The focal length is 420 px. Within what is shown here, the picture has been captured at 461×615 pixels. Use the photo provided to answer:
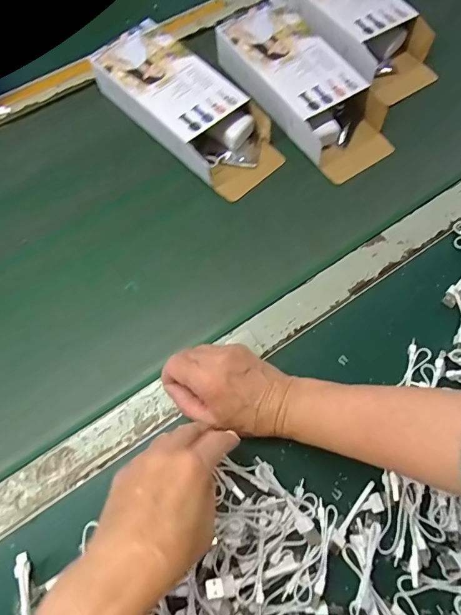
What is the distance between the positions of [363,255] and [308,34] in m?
0.296

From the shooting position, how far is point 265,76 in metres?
0.496

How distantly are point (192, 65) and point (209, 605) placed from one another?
0.552 metres

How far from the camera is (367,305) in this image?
1.440 ft

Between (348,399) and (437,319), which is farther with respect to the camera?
(437,319)

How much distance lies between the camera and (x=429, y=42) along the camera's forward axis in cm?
54.4

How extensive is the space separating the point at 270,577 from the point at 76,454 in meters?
0.199

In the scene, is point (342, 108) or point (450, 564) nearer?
point (450, 564)

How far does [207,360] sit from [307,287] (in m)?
0.147

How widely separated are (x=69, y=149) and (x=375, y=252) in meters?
0.394

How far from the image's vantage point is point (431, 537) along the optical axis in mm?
343

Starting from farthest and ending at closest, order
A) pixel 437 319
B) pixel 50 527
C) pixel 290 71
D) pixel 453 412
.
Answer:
pixel 290 71, pixel 437 319, pixel 50 527, pixel 453 412

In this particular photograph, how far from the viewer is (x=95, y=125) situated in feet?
1.751

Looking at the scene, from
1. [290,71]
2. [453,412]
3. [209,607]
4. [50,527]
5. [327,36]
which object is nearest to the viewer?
[453,412]

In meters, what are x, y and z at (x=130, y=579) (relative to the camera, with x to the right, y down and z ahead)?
(-0.052, 0.143, 0.219)

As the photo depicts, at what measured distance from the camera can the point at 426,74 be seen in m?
0.573

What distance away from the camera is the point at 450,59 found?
71.4cm

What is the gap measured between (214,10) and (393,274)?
0.482 metres

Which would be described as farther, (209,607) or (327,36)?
(327,36)

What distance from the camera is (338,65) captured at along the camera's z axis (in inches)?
19.51

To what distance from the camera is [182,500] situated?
0.834ft

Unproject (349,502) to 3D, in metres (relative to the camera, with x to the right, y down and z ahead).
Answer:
(0.104, 0.171, 0.365)

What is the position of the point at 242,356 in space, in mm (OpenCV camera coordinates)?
(11, 44, 370)
